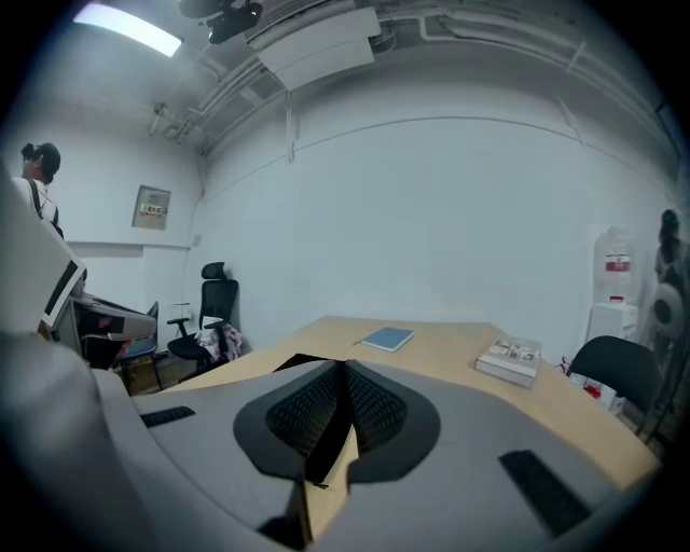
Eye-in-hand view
1. Does the camera see point [335, 138] at a greater distance than point [218, 287]?
no
2. Depth order question: does point [322, 181] come after point [342, 349] going away from the camera?
yes
3. How far away from the viewer does point [313, 288] sit?
approximately 45.0 inches
